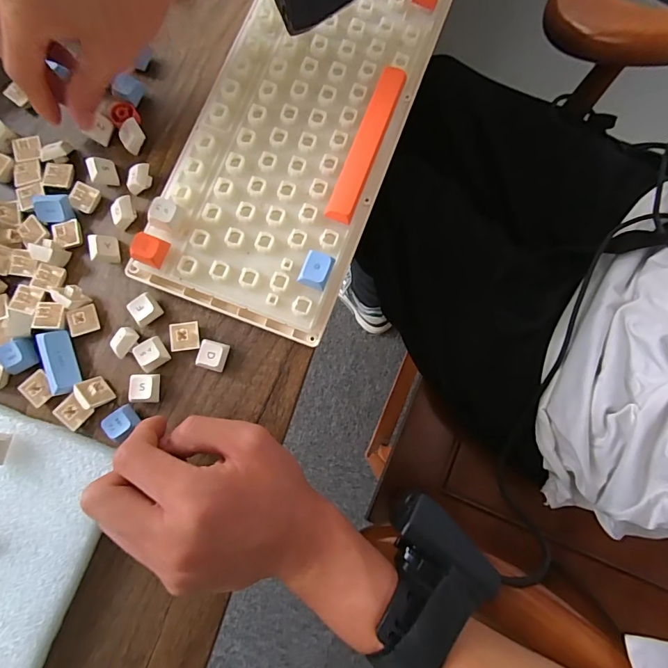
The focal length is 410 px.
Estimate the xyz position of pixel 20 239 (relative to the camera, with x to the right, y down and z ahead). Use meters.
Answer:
(-0.213, -0.064, 0.279)

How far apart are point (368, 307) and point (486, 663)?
2.465 feet

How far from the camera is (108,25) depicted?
0.229 m

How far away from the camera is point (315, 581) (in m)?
0.226

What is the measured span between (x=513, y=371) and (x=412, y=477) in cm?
20.5

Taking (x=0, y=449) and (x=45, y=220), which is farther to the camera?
(x=45, y=220)

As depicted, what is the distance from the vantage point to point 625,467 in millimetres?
347

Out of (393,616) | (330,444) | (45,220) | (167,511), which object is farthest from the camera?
(330,444)

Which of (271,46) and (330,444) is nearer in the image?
(271,46)

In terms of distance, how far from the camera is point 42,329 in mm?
265

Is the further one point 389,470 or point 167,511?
point 389,470

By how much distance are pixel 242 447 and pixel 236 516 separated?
34 millimetres

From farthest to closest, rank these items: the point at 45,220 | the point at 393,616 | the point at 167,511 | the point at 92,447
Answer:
the point at 45,220, the point at 92,447, the point at 393,616, the point at 167,511

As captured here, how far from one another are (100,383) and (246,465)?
120mm

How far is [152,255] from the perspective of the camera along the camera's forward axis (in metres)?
0.245

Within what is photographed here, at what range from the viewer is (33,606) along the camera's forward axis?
0.230 m

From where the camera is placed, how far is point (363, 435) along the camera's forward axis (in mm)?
985

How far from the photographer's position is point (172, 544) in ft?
0.627

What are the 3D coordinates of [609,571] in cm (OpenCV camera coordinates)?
(34.4, 29.7, 51.2)

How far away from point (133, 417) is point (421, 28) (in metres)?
0.334

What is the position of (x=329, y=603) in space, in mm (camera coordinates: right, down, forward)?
(-2, 149, 226)

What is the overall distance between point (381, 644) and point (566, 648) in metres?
0.131

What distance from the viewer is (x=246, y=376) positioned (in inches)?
10.65
